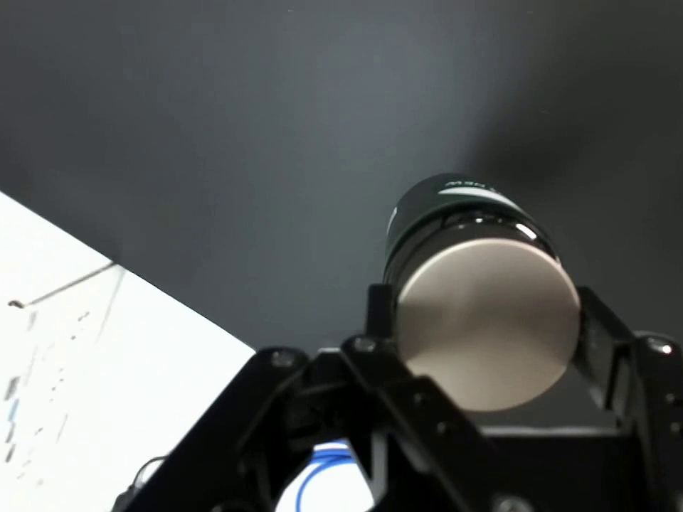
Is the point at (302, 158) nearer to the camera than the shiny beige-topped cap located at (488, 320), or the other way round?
The shiny beige-topped cap located at (488, 320).

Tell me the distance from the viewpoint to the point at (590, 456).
About 8.7 cm.

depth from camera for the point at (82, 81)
About 41.6 cm.

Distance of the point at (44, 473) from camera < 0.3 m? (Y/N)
N.

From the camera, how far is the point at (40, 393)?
About 47.2 cm.

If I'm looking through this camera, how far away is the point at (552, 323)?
About 14.6 cm.

